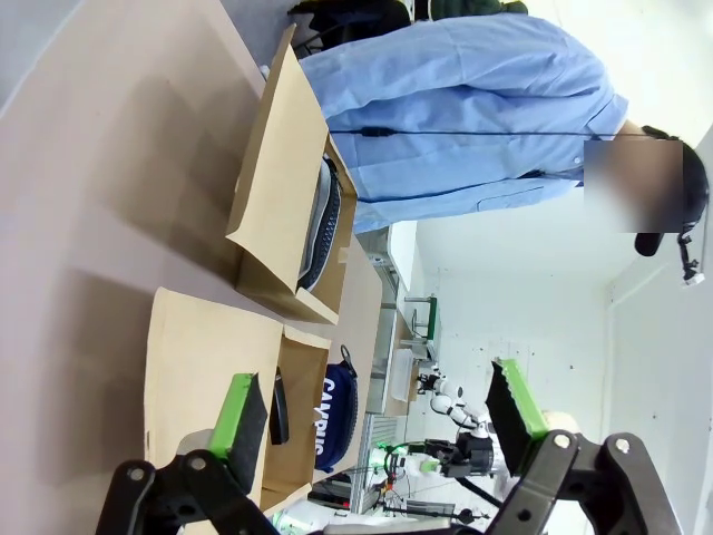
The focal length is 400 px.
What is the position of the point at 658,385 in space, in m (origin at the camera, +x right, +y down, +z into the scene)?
(1.975, 0.728, 2.043)

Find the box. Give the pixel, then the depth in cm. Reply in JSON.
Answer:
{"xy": [213, 368], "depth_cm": 33.1}

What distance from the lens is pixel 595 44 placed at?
1763mm

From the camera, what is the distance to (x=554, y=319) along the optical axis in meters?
3.264

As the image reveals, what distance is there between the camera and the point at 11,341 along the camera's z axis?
0.210 metres

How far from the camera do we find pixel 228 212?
47.8 centimetres

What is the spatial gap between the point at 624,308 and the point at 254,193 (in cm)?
343.1

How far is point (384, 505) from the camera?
2395 mm

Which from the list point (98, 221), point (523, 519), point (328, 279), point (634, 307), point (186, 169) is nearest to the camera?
point (523, 519)

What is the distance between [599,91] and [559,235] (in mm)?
2616

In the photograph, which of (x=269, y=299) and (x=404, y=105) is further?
(x=404, y=105)

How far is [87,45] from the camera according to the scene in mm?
242

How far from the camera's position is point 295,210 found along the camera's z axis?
17.61 inches

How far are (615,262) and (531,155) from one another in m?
2.963

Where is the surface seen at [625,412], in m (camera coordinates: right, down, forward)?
(1.977, 1.025, 2.385)

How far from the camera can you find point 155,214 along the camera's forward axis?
0.358 meters

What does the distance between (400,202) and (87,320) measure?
654 mm

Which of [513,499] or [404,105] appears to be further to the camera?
[404,105]
